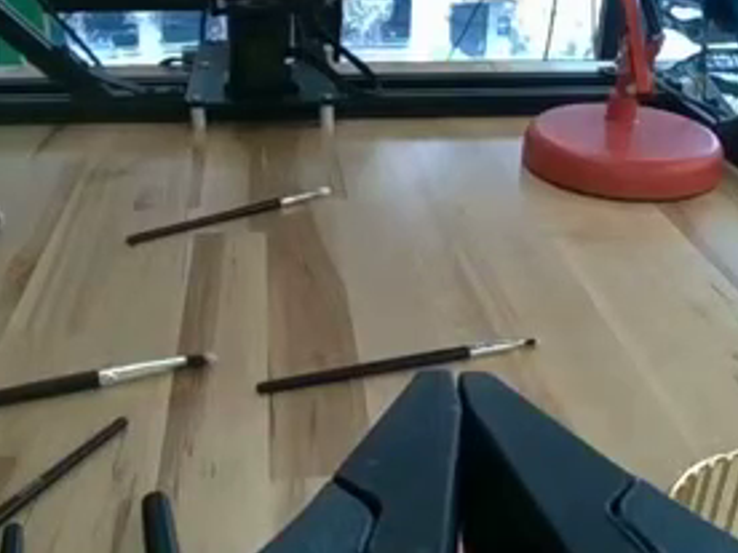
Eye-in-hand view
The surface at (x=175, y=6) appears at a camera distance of 21.7 in.
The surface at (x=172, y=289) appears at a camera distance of 19.1 in.
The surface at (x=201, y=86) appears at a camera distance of 28.5 in.
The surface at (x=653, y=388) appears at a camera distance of 16.1 in.
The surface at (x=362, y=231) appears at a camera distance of 21.9 in.
